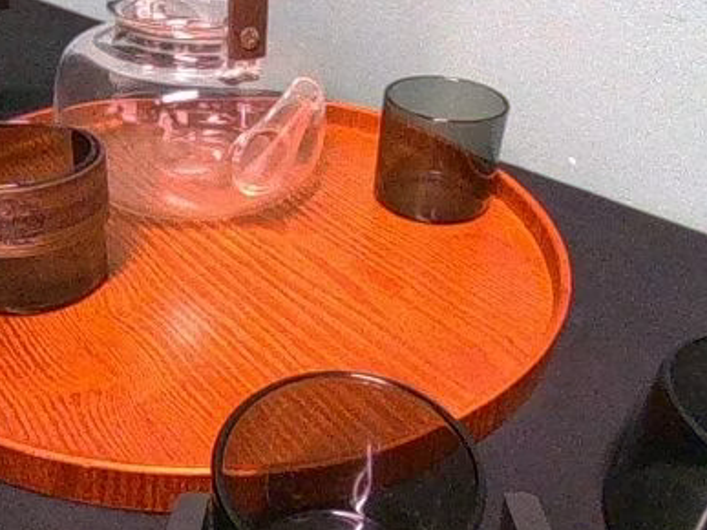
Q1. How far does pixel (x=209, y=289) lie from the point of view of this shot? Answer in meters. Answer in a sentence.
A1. The z-distance from the camera to pixel (x=209, y=289) is 0.319m.

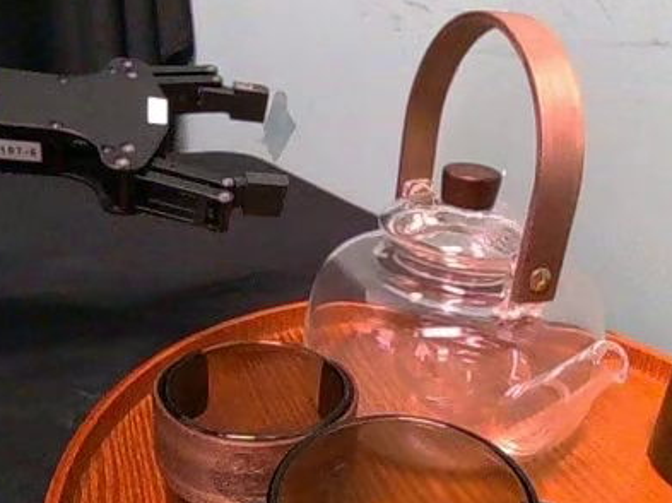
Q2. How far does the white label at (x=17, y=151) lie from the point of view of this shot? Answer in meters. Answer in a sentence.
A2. The z-distance from the camera to the white label at (x=17, y=151) is 0.291m.

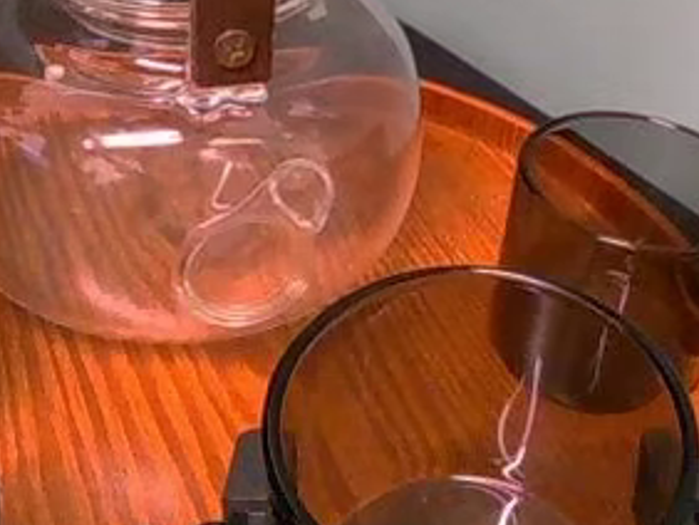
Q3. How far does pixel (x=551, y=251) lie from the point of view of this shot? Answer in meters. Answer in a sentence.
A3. The z-distance from the camera to pixel (x=551, y=251) is 0.250m.

